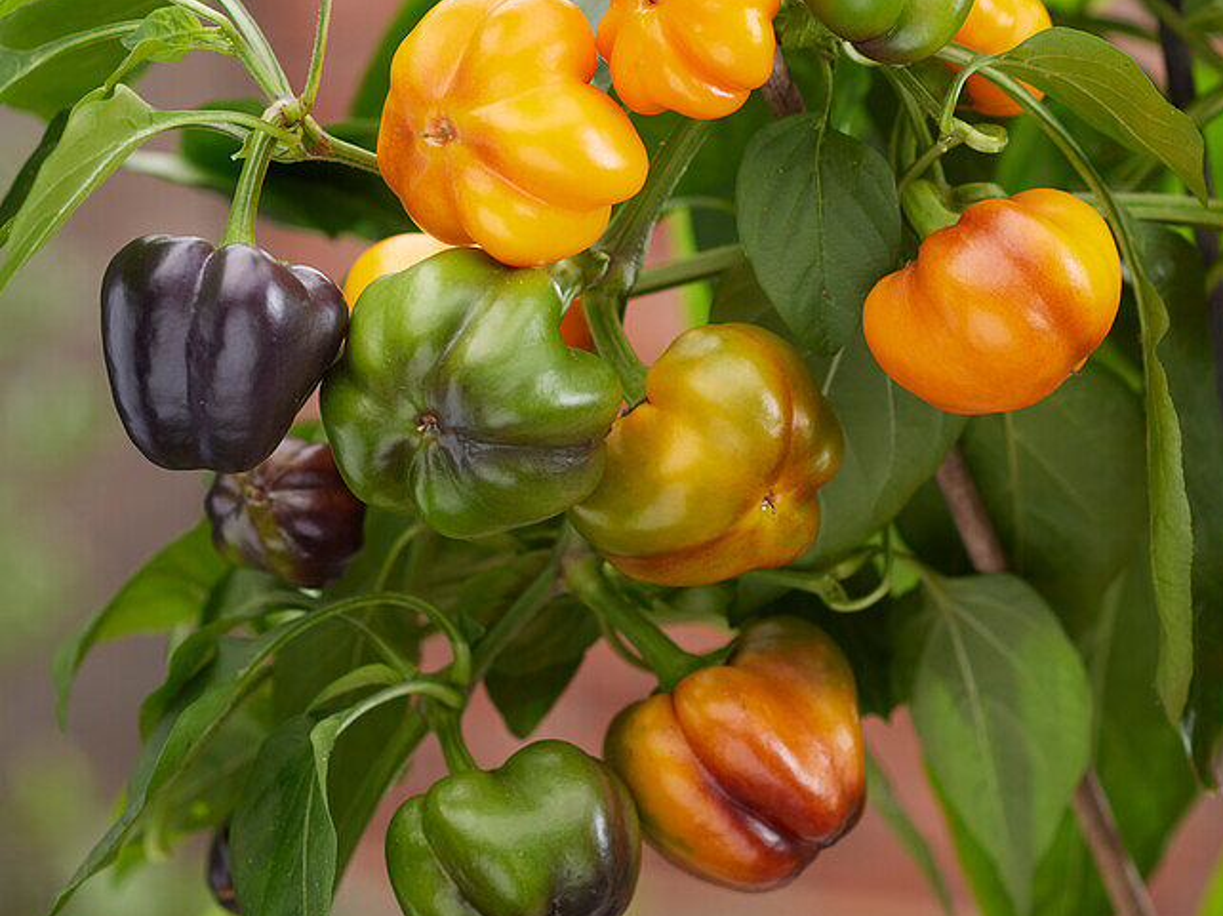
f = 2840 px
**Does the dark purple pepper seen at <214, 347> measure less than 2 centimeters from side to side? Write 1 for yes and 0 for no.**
0

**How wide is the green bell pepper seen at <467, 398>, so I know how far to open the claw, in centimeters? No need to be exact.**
5 centimeters

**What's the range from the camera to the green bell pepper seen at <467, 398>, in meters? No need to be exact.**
0.48 meters

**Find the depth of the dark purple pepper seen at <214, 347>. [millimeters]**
483 millimeters

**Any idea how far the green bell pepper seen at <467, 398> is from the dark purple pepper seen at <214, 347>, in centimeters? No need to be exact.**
4 centimeters

